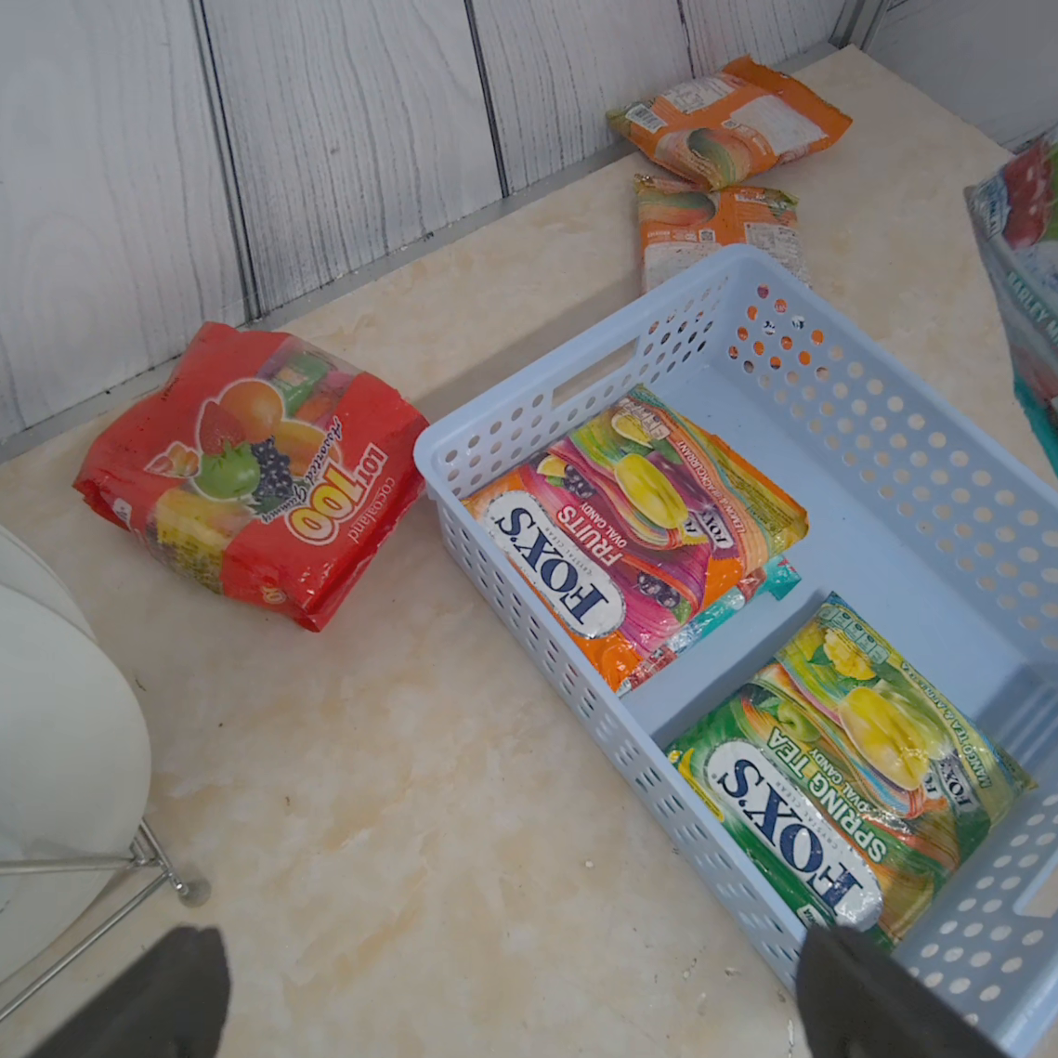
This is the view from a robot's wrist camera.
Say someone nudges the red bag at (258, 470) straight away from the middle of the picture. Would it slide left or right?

left

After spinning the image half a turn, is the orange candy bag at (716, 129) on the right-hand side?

no

